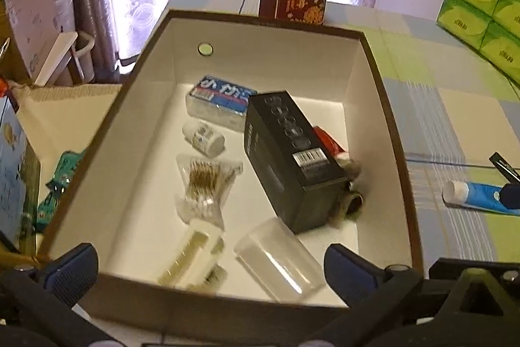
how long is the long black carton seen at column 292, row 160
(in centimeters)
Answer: approximately 13.1 cm
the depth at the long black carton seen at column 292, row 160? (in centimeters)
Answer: approximately 29.0 cm
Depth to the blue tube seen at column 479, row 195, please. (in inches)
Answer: approximately 13.1 in
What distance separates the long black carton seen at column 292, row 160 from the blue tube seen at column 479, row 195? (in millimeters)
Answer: approximately 253 mm
